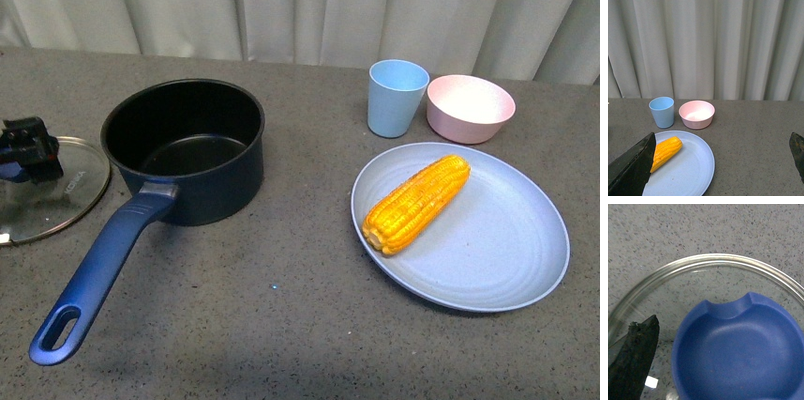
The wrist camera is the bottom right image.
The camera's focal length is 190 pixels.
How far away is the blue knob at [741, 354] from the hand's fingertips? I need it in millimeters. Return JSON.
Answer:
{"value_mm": 18}
